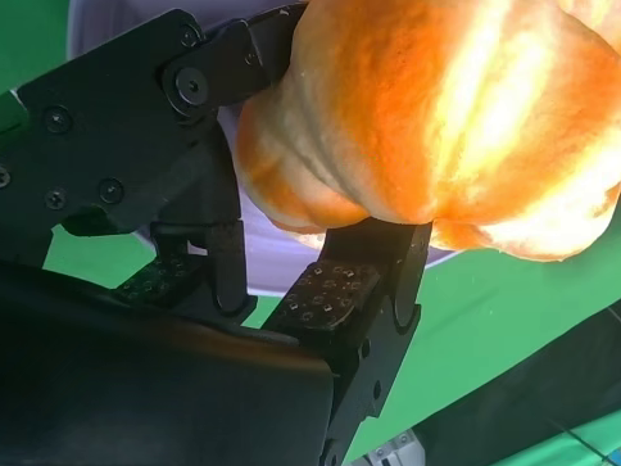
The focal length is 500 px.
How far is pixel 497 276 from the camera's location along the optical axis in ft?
0.960

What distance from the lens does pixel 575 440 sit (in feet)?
2.178

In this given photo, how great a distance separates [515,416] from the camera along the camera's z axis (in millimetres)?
686

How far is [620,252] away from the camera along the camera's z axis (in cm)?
33.5

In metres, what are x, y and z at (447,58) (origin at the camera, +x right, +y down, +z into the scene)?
(0.022, -0.028, 0.077)

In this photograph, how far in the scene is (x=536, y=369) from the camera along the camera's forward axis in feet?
2.275

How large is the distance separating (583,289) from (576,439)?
1.379ft

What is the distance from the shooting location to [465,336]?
13.51 inches

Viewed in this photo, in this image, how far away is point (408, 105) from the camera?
0.086m

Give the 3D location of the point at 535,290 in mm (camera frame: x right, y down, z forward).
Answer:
(153, 39, 329)

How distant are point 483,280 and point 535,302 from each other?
8.0 cm

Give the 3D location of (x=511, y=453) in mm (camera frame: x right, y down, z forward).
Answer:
(282, 310, 679)

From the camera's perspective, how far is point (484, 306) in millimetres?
317

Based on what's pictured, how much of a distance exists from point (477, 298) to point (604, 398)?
0.488 m

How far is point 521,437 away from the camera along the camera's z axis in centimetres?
67.6
